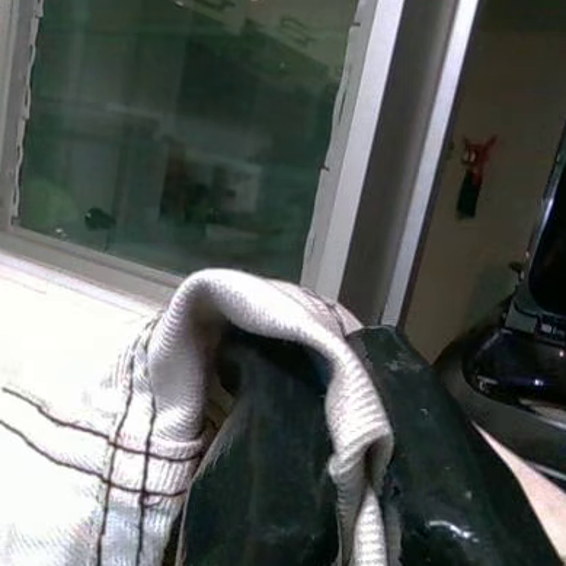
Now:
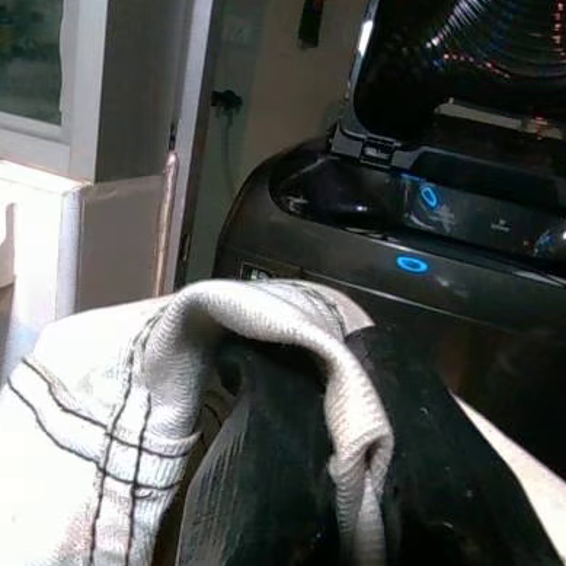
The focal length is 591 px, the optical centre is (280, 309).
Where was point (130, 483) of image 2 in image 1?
moved
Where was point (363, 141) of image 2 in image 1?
[537, 318]
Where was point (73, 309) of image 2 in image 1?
hidden
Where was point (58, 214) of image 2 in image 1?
hidden
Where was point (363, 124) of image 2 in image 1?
[538, 302]
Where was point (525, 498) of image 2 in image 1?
on the gripper
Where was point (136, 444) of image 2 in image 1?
moved
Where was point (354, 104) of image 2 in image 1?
[529, 283]
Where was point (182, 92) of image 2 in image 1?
[393, 287]
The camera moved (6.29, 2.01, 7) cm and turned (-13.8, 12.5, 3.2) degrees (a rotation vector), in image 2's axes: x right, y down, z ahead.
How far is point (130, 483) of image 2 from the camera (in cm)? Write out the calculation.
Same point in image 1: it moved, so can't triangulate
Depth ≈ 9.2 cm
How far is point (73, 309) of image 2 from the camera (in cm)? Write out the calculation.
Same point in image 1: hidden, so can't triangulate
Depth ≈ 41.9 cm
